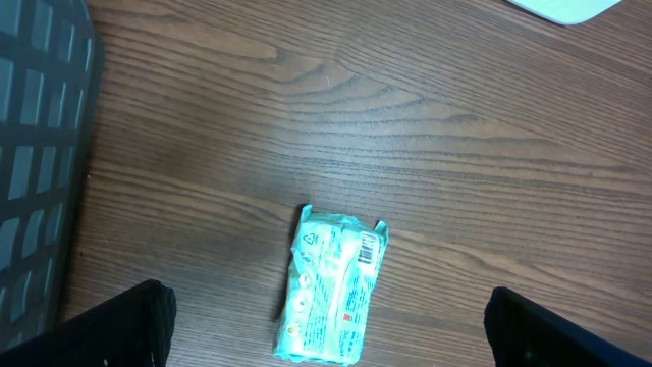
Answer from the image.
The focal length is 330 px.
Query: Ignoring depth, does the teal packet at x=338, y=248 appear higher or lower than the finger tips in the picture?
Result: higher
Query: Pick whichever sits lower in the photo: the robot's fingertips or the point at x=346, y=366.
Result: the point at x=346, y=366
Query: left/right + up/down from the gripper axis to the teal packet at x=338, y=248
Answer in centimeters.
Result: right by 0.9, then down by 9.1
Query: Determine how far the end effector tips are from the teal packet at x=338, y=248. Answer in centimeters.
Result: 17.3
